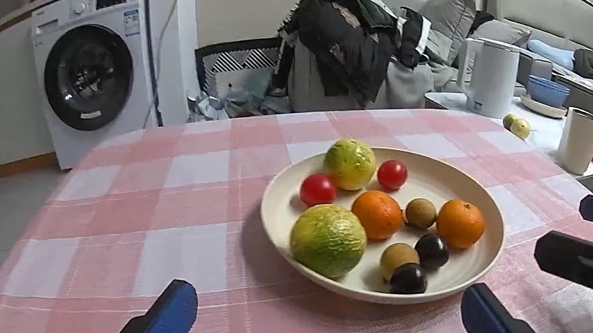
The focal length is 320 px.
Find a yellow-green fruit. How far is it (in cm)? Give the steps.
Location: (327, 241)
Edge pixels: (295, 223), (361, 256)
Apparent size = √((361 − 295)² + (256 − 223)²) = 74 px
True size ≈ 5.4 cm
Depth = focal length × true size / apparent size = 320 × 5.4 / 74 = 23.4 cm
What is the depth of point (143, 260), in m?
0.254
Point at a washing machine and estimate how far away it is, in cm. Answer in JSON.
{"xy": [92, 50], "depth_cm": 113.9}
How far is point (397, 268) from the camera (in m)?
0.225
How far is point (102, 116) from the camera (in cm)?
129.0
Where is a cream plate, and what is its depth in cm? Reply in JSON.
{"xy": [433, 180], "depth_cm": 36.4}
